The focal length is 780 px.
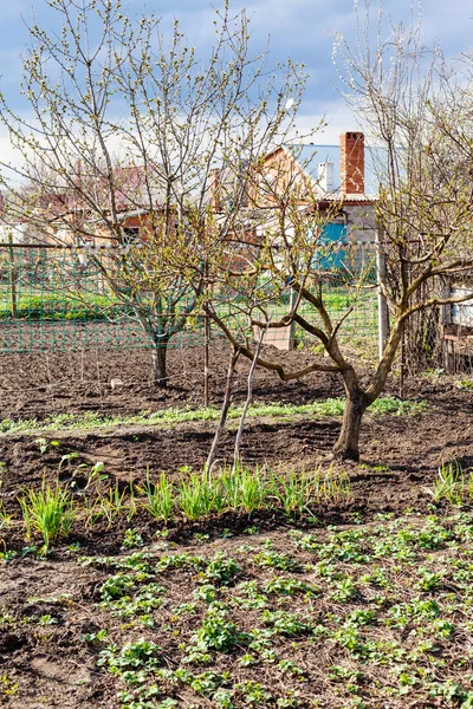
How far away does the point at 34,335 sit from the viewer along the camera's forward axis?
41.8 ft

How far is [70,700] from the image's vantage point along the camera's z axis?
2678 mm

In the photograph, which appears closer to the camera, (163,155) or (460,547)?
(460,547)

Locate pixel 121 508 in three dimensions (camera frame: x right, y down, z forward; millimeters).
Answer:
(-662, 886, 4488)

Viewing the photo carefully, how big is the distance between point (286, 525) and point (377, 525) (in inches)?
20.0

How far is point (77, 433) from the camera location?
21.1ft

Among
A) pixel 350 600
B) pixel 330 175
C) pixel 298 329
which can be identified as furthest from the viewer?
pixel 330 175

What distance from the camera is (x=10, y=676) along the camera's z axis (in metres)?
2.82

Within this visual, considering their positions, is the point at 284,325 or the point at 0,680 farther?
the point at 284,325

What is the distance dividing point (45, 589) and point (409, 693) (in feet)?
5.51

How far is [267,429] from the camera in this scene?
6617mm

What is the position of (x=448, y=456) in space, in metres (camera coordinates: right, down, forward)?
(1.56, 0.75, 5.76)

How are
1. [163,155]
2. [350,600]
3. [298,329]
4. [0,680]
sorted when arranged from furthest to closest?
1. [298,329]
2. [163,155]
3. [350,600]
4. [0,680]

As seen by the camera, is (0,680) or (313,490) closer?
(0,680)

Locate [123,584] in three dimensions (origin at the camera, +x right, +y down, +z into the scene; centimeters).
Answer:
(-51, 104, 353)

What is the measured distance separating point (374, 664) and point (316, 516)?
1.59 metres

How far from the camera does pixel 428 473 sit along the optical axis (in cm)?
533

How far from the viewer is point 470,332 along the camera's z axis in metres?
9.52

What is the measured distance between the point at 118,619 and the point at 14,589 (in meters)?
0.59

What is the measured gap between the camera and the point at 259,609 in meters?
3.29

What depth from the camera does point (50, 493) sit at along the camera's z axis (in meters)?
4.43

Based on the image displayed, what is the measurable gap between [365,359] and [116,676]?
7953 millimetres

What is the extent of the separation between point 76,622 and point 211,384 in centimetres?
559
